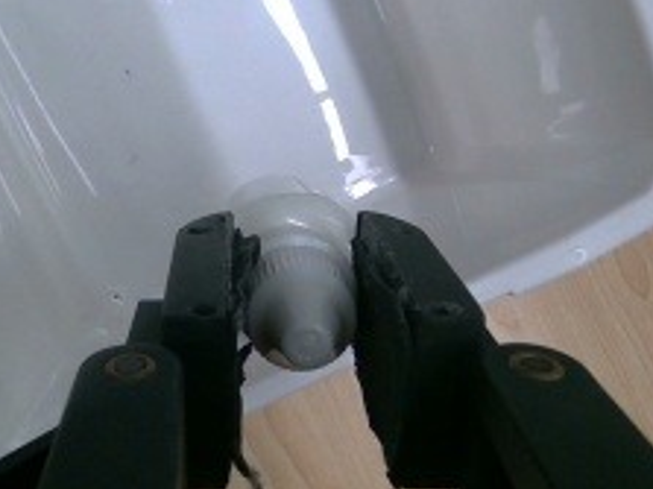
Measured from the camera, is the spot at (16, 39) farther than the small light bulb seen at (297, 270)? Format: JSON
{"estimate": true}
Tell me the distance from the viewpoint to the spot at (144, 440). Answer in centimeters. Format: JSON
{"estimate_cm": 5.9}
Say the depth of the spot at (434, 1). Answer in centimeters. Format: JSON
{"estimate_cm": 24.8}
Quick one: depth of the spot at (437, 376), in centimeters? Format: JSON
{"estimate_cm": 8.0}
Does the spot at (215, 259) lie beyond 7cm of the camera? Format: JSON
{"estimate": true}
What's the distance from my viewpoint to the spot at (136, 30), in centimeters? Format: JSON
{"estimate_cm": 24.2}
